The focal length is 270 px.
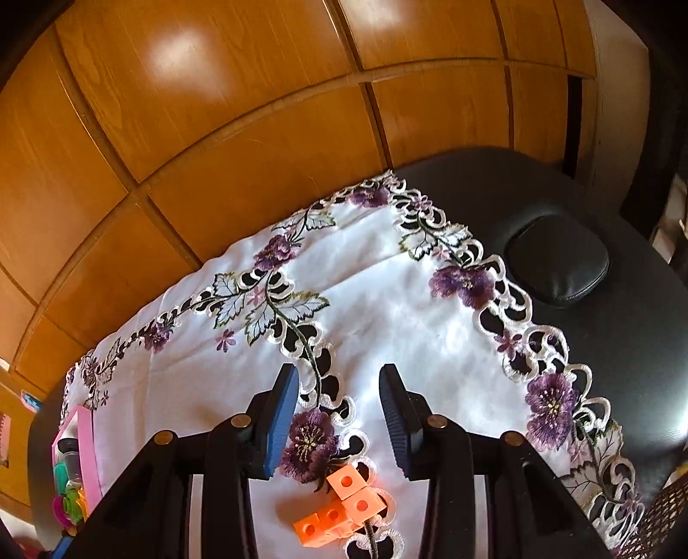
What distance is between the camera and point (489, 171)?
314mm

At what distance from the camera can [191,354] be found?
0.268 meters

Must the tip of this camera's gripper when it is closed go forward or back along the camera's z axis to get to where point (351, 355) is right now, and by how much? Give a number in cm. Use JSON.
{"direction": "forward", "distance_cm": 8.2}

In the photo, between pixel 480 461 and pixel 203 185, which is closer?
pixel 480 461

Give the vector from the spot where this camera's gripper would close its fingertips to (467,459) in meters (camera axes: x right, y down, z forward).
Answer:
(0.036, 0.009, -0.070)

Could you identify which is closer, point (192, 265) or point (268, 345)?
point (268, 345)

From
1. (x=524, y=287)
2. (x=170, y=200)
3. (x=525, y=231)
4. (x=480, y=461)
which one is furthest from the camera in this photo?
(x=170, y=200)

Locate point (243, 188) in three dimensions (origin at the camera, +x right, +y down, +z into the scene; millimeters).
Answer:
(-146, -171, 363)

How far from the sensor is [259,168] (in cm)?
35.2

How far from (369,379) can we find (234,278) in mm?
214

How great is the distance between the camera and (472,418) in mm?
153

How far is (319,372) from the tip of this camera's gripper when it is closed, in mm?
90

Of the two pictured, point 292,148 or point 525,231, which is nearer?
point 525,231

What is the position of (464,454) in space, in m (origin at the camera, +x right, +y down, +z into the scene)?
(0.037, 0.045, 0.061)

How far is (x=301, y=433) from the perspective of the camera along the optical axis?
18.4 cm

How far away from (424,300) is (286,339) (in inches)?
5.17

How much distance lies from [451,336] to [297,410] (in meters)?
0.137

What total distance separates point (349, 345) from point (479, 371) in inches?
4.19

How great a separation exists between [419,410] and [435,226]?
9.29 inches

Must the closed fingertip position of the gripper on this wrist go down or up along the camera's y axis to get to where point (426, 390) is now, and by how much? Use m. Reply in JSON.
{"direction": "down", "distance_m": 0.029}

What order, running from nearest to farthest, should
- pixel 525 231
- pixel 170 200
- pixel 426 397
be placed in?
1. pixel 426 397
2. pixel 525 231
3. pixel 170 200

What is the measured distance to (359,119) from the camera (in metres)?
0.347

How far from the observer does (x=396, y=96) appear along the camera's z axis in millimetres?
333

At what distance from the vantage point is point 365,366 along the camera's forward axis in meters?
0.200

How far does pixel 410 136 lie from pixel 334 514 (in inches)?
20.38

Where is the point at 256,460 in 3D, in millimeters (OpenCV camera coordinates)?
(-23, 46, 63)

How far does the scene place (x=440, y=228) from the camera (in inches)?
10.52
